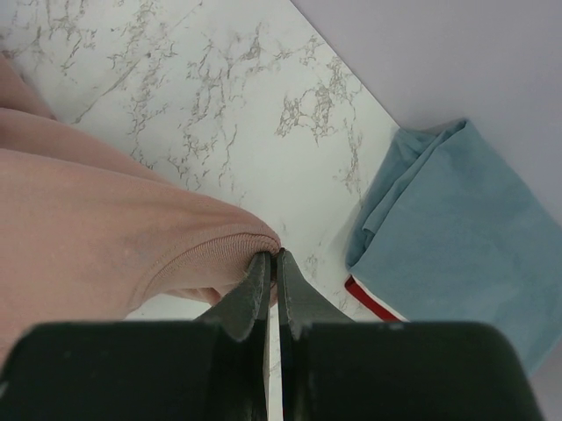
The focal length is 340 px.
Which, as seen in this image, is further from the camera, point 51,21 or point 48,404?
point 51,21

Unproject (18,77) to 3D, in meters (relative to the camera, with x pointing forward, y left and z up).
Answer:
(0.277, 0.213, 0.109)

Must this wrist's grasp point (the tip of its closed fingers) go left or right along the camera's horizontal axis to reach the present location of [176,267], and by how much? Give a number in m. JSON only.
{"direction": "left", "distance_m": 0.045}

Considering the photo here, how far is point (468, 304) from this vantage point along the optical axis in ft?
1.259

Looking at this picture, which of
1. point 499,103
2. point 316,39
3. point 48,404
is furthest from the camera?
point 316,39

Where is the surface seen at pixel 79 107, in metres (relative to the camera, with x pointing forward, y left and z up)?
(0.306, 0.180, 0.094)

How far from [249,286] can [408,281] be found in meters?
0.307

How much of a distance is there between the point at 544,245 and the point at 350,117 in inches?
11.08

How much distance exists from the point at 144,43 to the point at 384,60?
0.262 m

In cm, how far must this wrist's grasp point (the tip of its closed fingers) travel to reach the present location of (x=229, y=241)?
2.1

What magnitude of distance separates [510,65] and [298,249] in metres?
0.276

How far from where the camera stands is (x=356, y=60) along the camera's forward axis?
16.55 inches

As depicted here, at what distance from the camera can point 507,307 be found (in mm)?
395

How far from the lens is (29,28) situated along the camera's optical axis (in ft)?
0.964

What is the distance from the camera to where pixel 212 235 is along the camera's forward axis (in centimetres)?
14.7

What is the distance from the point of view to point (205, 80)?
35.6cm

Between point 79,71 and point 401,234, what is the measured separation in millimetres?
356

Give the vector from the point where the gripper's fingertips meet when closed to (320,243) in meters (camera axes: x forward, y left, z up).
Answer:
(0.254, -0.050, -0.017)

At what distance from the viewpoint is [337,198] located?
16.39 inches

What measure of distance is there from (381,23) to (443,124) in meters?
0.143

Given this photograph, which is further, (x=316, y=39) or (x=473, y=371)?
(x=316, y=39)

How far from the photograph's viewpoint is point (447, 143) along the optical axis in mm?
397

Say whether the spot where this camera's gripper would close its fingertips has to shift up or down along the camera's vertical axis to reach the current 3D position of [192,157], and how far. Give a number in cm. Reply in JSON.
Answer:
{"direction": "up", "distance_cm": 7.5}

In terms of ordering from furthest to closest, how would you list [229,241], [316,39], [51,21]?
[316,39] > [51,21] > [229,241]

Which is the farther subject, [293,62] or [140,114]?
[293,62]

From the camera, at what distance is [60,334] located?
1.32 inches

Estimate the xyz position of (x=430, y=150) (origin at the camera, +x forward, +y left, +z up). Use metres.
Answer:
(0.407, -0.180, 0.073)
